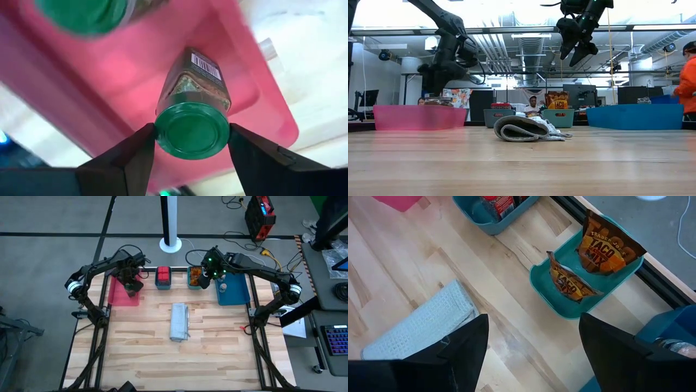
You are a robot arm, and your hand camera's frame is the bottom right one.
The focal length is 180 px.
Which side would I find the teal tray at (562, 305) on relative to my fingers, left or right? Right, as far as I can tell.
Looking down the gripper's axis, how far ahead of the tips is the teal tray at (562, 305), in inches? Roughly 7.4 inches ahead of the tips.
